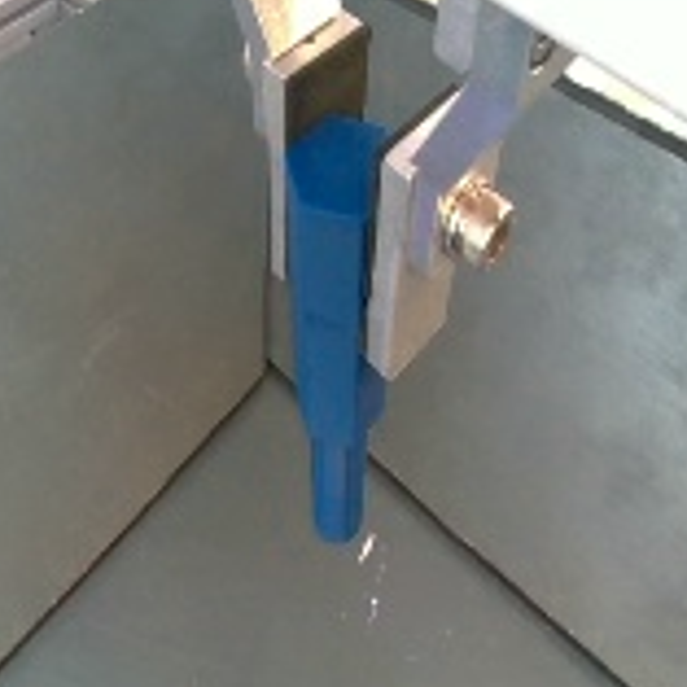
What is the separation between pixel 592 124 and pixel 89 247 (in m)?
0.28

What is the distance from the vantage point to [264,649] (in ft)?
1.25

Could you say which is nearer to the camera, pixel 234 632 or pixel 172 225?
pixel 234 632

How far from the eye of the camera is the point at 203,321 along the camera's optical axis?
0.45 m

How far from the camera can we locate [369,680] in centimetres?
37.3

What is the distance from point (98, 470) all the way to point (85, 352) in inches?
2.11

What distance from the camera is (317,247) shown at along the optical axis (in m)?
0.13

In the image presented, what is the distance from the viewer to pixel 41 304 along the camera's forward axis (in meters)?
0.39

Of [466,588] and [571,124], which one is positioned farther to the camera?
[466,588]

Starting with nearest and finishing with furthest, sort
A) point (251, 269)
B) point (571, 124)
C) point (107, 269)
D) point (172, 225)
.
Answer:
point (571, 124) < point (107, 269) < point (172, 225) < point (251, 269)

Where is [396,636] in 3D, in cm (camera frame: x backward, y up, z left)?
(-38.8, -12.7, -3.0)

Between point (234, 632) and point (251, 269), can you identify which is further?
point (251, 269)

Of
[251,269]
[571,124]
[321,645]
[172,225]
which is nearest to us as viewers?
[571,124]

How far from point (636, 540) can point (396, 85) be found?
215mm

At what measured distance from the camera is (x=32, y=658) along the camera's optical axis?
0.37 meters

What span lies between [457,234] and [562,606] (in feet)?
1.04

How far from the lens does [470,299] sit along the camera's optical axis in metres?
0.38

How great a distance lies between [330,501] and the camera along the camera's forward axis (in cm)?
18.7

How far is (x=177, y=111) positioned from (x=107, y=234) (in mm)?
77

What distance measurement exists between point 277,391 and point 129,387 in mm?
107

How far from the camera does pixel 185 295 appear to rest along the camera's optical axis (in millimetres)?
442

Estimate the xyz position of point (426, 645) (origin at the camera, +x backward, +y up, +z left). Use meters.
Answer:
(-0.386, -0.130, -0.048)

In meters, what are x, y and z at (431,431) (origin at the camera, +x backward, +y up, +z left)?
(-0.420, -0.041, -0.053)
